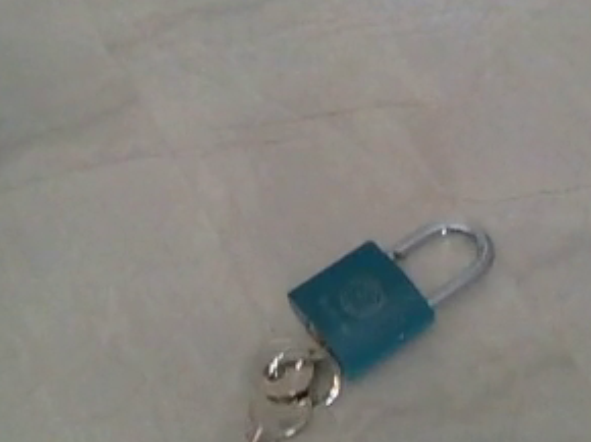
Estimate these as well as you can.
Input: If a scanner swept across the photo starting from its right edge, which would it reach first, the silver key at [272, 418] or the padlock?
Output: the padlock
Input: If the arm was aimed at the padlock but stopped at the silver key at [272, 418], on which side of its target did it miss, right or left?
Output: left
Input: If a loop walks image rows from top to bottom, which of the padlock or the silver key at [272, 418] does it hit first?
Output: the padlock
